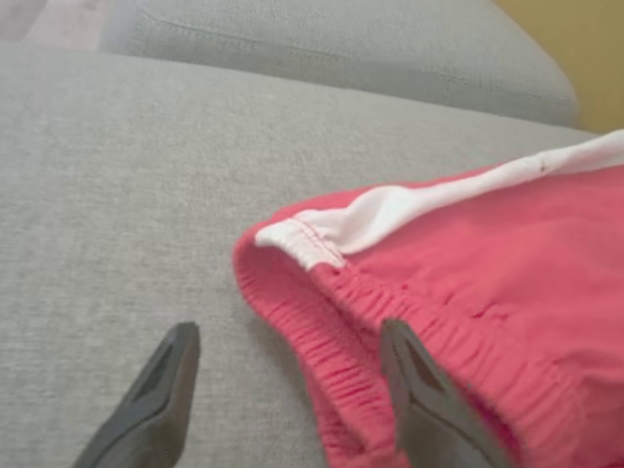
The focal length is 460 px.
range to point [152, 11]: 452 millimetres
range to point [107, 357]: 123 millimetres
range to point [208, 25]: 451 millimetres
